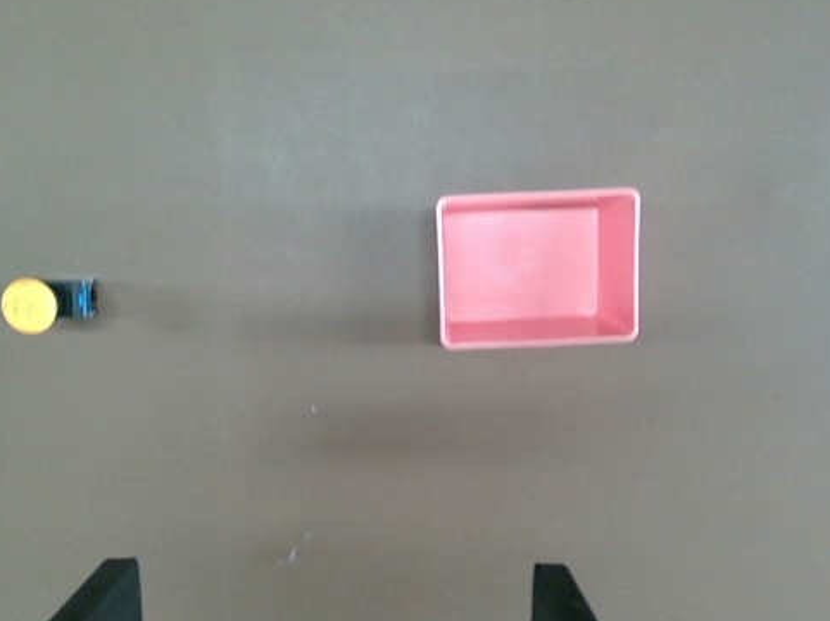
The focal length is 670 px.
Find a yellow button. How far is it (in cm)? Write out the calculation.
Position in the image: (28, 304)
Edge pixels: (2, 306), (57, 306)
Apparent size = 57 − 2 = 55 px
Real size ≈ 3.8 cm
Distance from the camera = focal length × real size ÷ apparent size = 670 × 3.8 ÷ 55 = 46.3 cm
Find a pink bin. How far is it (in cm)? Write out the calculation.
Position in the image: (539, 264)
Edge pixels: (439, 273), (638, 264)
Apparent size = √((638 − 439)² + (273 − 264)²) = 199 px
Real size ≈ 15.3 cm
Distance from the camera = focal length × real size ÷ apparent size = 670 × 15.3 ÷ 199 = 51.5 cm
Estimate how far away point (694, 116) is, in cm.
52.9
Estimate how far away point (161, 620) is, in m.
0.595
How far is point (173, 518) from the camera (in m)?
0.580
